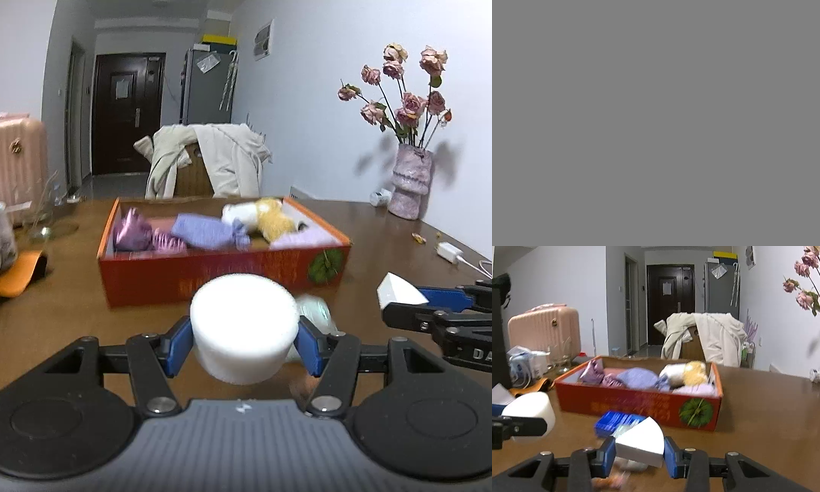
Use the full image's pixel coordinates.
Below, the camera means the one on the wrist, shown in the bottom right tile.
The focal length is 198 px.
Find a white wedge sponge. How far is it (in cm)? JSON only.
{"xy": [643, 445], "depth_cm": 14.1}
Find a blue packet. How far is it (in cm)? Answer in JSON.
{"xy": [616, 420], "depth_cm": 32.5}
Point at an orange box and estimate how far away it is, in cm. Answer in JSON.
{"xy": [639, 402], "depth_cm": 34.0}
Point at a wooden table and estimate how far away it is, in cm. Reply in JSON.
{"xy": [772, 415], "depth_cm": 36.6}
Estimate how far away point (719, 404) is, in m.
0.301
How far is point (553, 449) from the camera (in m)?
0.292
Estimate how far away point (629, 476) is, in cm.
24.3
